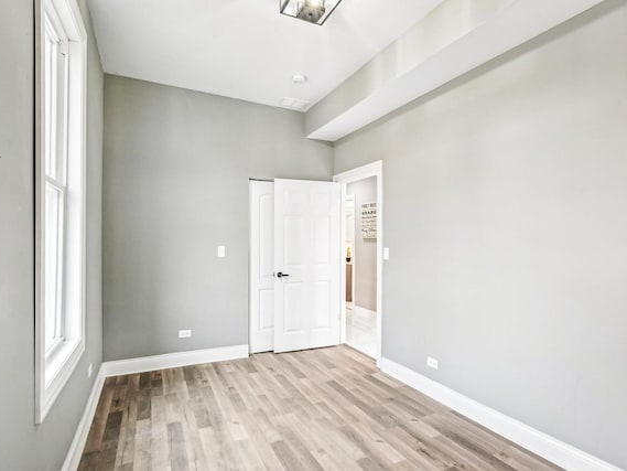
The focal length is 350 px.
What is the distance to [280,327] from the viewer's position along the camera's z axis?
4.13m

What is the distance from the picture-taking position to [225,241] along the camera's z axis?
3.97 m

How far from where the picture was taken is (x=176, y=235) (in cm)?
375

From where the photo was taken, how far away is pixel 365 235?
6.11 meters

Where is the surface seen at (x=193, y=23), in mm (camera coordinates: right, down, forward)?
(-894, -1578, 2617)

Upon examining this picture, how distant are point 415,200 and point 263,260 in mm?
1935

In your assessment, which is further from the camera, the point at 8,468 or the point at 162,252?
the point at 162,252

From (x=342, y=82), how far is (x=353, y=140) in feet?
2.63

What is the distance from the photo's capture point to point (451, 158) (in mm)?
2857

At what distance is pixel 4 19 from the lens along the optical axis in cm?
108

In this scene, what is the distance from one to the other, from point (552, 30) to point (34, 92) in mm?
2743

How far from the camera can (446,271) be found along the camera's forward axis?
2894mm

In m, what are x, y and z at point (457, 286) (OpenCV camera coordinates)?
(1.16, 0.41, 2.79)

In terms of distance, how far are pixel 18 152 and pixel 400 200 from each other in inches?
114

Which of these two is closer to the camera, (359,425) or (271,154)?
(359,425)

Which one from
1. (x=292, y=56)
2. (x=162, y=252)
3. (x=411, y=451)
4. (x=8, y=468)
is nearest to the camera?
(x=8, y=468)

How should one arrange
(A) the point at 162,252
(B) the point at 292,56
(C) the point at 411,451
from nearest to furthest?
1. (C) the point at 411,451
2. (B) the point at 292,56
3. (A) the point at 162,252

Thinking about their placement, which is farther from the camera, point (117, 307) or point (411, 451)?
point (117, 307)

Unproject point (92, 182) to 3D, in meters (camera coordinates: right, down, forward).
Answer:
(-1.69, -0.40, 2.69)

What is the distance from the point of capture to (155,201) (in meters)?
3.67

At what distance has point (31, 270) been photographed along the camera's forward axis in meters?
1.33

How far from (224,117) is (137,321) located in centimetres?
238

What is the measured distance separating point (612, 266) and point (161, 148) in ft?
12.7
